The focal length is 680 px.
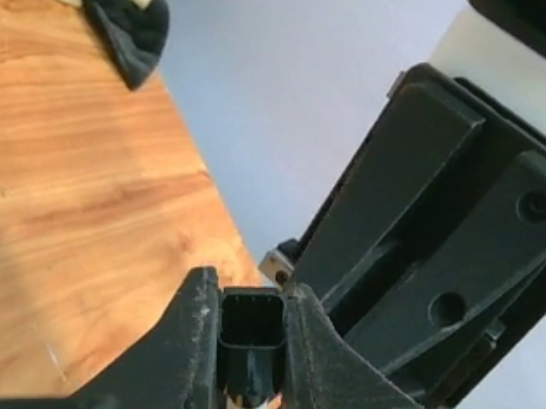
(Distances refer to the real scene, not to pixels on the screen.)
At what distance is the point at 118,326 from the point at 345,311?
30.5 cm

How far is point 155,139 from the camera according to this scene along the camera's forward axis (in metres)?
0.602

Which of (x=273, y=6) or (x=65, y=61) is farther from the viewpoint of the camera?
(x=273, y=6)

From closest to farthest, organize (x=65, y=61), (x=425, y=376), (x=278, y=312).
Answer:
(x=278, y=312) → (x=425, y=376) → (x=65, y=61)

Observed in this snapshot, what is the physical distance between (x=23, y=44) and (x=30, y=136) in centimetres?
8.3

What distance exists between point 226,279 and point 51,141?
205mm

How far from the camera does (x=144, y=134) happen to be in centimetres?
59.1

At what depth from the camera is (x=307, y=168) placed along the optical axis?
68.2cm

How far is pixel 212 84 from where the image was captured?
27.22 inches

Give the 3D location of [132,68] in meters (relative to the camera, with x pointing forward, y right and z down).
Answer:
(0.597, -0.124, -0.120)

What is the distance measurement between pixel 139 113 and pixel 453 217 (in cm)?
45.7

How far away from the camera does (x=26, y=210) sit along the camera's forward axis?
42.5cm

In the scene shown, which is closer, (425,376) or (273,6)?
(425,376)

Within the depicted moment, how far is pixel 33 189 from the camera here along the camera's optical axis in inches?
17.25

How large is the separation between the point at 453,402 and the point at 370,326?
0.059 m

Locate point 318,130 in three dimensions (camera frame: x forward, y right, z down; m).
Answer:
(0.672, 0.044, -0.073)

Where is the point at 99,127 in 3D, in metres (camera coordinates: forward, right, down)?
(0.535, -0.138, -0.061)

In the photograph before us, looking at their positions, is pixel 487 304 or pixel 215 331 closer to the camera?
pixel 215 331

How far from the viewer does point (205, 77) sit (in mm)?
692

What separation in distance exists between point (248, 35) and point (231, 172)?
0.456 feet

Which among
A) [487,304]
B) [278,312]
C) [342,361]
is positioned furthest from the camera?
[487,304]

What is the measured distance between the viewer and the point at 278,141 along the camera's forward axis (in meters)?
0.685

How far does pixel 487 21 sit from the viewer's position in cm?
18.4
